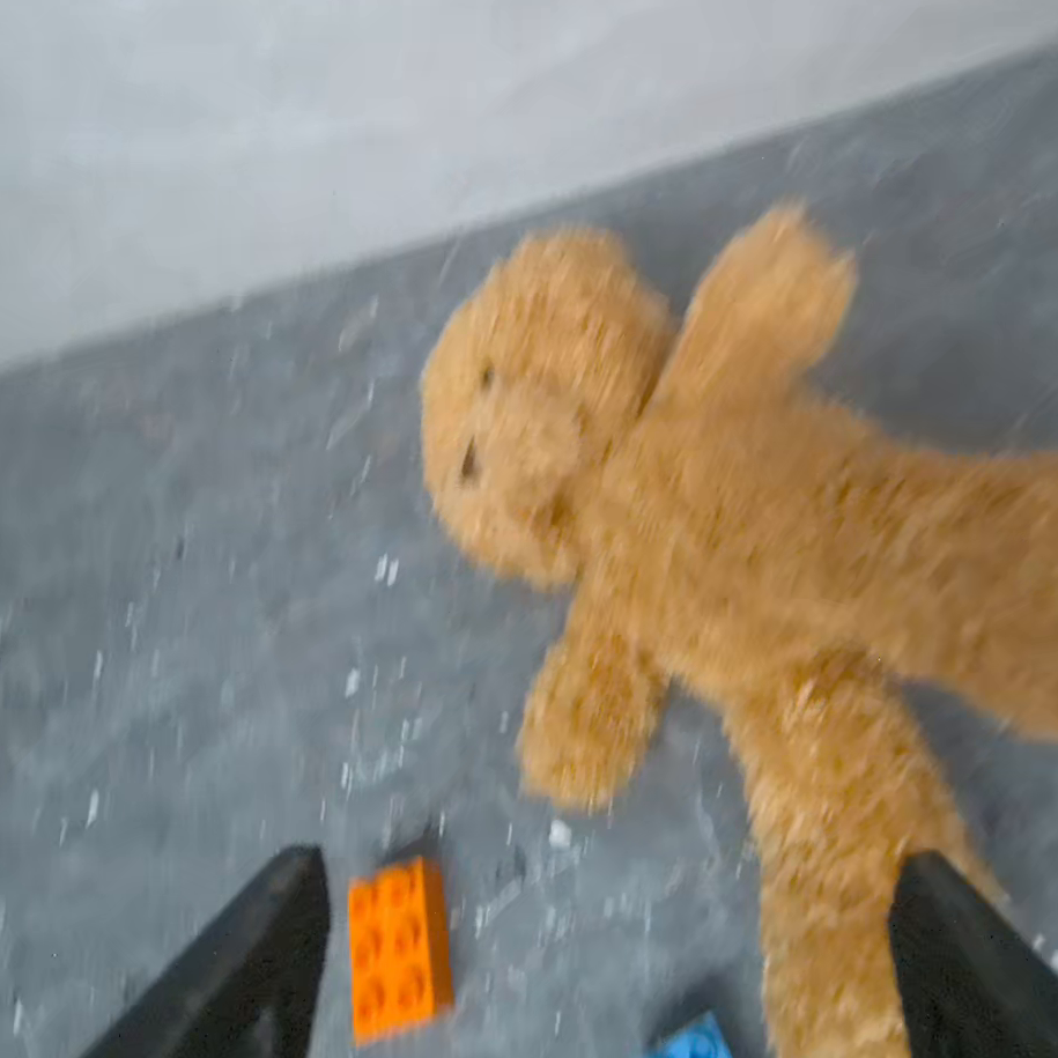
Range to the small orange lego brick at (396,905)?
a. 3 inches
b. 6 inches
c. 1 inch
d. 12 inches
d

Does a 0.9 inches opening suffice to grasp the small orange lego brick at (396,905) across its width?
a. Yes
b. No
b

